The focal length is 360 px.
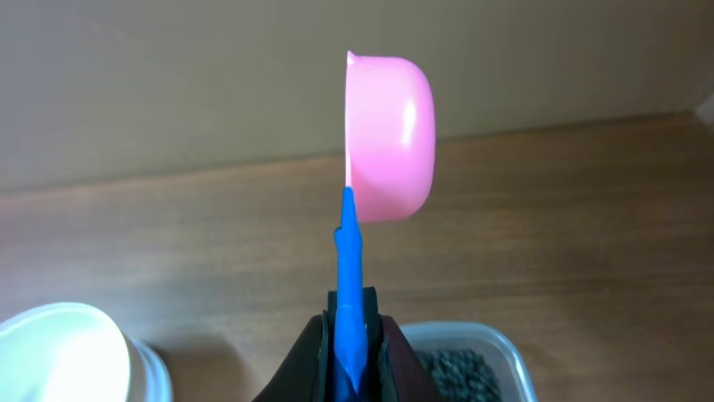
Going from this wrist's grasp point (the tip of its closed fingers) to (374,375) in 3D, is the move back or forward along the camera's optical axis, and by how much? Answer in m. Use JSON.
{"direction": "back", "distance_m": 0.020}

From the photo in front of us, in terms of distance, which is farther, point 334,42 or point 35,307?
point 35,307

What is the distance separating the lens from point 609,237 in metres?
0.439

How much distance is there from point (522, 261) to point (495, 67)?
0.802ft

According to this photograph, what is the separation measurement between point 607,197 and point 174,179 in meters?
0.610

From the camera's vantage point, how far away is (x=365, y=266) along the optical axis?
0.440m

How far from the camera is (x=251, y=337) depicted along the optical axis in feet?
1.314

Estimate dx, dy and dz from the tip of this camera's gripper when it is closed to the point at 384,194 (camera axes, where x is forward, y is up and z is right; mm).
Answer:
(41, 37, 12)

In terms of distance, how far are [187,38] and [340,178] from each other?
255 mm

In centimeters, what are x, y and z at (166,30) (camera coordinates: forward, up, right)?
(38.4, 18.1, -19.9)

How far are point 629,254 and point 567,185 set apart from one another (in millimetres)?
111

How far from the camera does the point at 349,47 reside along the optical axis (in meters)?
0.419

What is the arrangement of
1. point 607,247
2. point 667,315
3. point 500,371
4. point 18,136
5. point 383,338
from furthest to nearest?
point 18,136 > point 607,247 > point 667,315 > point 500,371 > point 383,338

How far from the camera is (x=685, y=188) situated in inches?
18.54

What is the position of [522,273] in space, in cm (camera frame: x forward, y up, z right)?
(42.0, -8.5, 19.8)

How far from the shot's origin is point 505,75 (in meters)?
0.469

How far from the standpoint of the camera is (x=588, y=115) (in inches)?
21.26

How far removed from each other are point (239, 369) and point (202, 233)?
18.7 centimetres

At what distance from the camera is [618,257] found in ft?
1.386

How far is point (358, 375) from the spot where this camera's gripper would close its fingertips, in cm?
2.3

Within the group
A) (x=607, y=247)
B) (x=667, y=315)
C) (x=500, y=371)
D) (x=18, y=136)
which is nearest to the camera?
(x=500, y=371)

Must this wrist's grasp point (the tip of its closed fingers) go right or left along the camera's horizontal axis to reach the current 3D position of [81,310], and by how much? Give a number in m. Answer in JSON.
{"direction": "left", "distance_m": 0.245}

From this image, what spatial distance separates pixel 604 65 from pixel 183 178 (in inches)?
23.95

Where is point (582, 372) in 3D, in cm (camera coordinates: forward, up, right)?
(35.6, -17.1, 22.8)

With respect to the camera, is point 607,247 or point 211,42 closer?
point 211,42

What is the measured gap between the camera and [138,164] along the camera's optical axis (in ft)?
1.769
